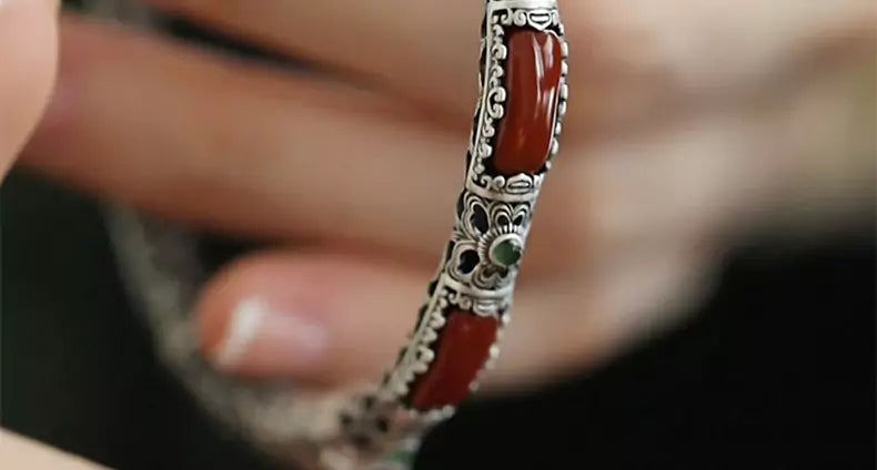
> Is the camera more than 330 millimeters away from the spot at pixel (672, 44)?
Nope.
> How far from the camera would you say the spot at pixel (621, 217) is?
246 millimeters.
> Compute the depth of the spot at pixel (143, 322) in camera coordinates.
257 millimeters.
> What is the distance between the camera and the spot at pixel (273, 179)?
239 millimeters.
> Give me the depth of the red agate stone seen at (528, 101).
176 millimeters.
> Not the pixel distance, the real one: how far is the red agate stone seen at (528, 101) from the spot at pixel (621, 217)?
72 millimeters.
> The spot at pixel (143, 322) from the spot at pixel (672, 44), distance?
82 millimeters.
